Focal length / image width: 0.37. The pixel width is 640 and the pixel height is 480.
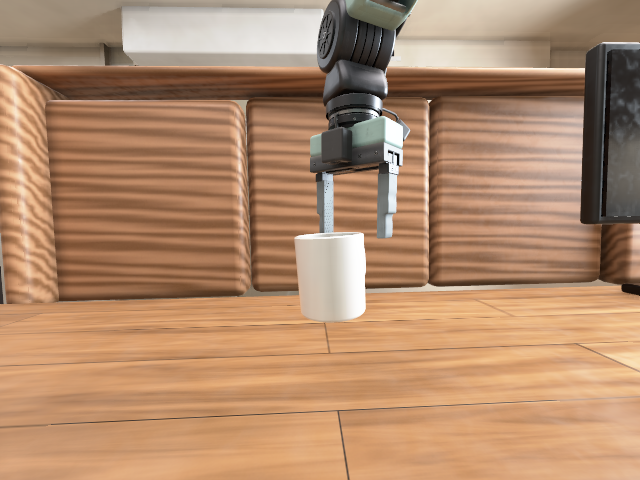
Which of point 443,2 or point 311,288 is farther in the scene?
point 443,2

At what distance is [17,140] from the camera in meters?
0.80

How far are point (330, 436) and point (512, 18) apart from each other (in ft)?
8.79

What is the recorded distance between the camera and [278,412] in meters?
0.31

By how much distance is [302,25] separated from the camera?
169.2 cm

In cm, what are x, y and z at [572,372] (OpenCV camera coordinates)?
(36.7, 19.2, 37.6)

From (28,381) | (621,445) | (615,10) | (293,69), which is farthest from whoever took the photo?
(615,10)

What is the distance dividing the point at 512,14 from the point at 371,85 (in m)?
2.37

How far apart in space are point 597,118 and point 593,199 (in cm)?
20.5

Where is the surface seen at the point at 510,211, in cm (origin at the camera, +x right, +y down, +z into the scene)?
(75.5, -11.3, 102.5)

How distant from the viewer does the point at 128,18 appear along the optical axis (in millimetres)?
1647

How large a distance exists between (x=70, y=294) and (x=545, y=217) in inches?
71.51

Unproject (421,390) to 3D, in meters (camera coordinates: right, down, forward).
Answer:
(0.134, 0.199, 0.342)

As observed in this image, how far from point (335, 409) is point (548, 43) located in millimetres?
3032

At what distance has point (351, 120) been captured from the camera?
0.29 meters

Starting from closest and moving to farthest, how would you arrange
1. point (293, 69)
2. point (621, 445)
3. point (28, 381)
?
point (621, 445)
point (28, 381)
point (293, 69)

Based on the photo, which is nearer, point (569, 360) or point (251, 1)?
point (569, 360)

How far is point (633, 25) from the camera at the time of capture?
1889 mm

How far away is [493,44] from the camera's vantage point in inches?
79.38

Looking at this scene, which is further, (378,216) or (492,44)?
(492,44)

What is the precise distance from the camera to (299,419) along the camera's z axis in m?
0.29

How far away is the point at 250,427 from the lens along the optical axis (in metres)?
0.28

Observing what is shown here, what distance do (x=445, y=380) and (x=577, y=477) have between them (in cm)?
14.8
